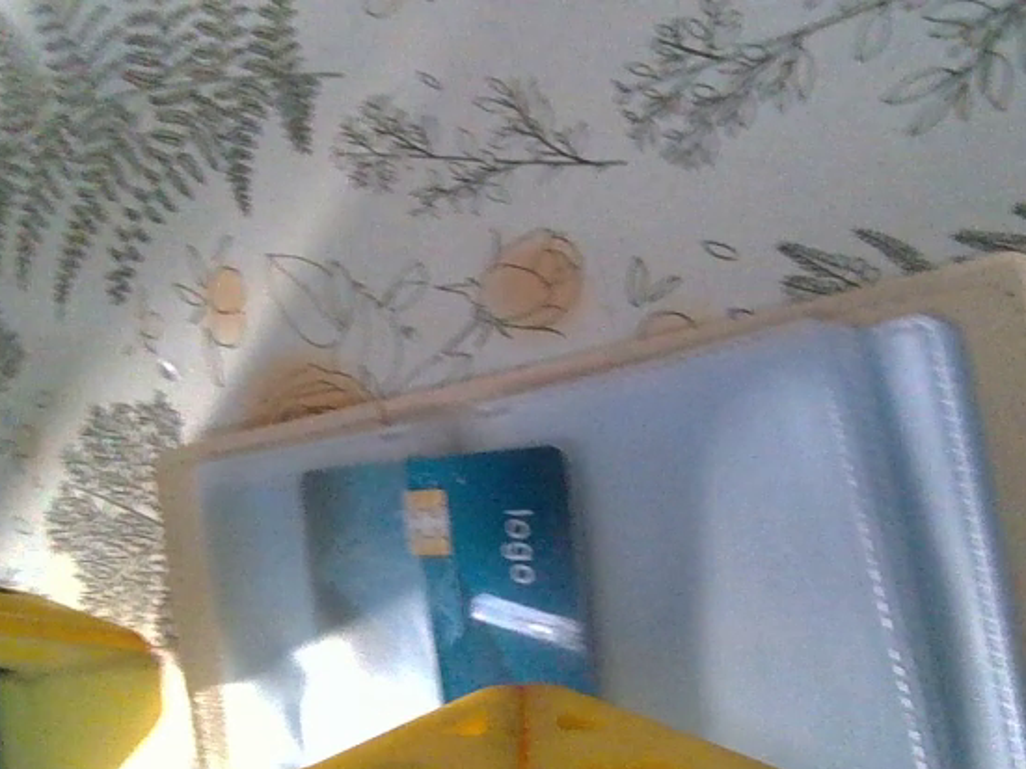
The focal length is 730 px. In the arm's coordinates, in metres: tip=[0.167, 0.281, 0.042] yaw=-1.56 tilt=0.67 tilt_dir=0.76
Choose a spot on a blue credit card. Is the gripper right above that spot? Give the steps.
Blue credit card: pixel (485, 512)
Going straight down, the gripper lands at: (586, 680)
Gap right in the image ≈ -0.016 m
Gap up in the image ≈ 0.026 m
Image right, in the arm's axes = (cos(yaw), sin(yaw)) = (cos(-1.56), sin(-1.56)) = (0.011, -1.000)
Image up, in the arm's axes = (-sin(yaw), cos(yaw)) = (1.000, 0.011)
Move = gap right · image right + gap up · image up = -0.016 · (0.011, -1.000) + 0.026 · (1.000, 0.011) = (0.026, 0.016) m
Target = tip + move = (0.167, 0.281) + (0.026, 0.016) = (0.193, 0.297) m
Distance to move = √(0.026² + 0.016²) = 0.031 m
Lined up (within 0.02 m)? 0.031 ≥ 0.02, so no
